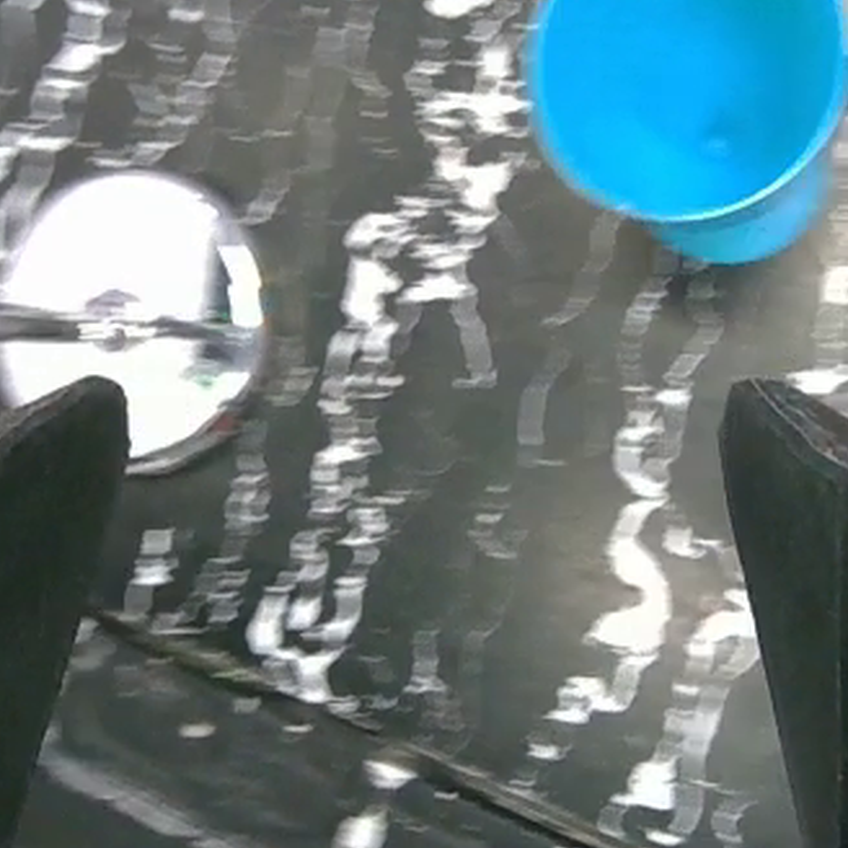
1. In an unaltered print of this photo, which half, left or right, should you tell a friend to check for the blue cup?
right
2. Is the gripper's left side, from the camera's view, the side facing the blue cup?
no
